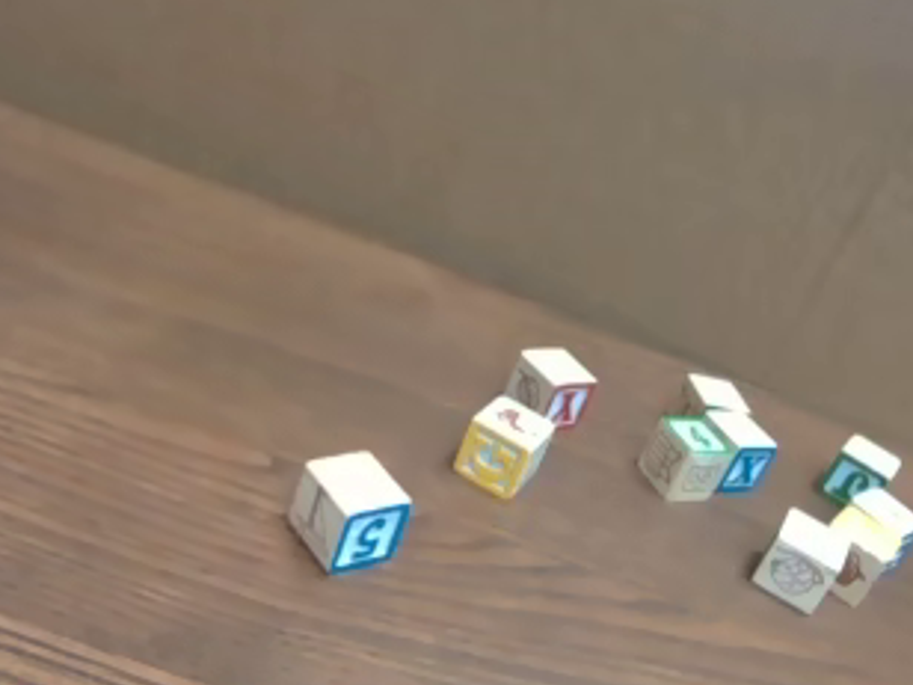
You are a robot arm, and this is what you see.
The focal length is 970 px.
the on-screen vertical direction for getting the numbered cube at <351, 511> to the pale printed cube at <555, 386> is up
Measured against the pale printed cube at <555, 386>, the numbered cube at <351, 511> falls to the left in the image.
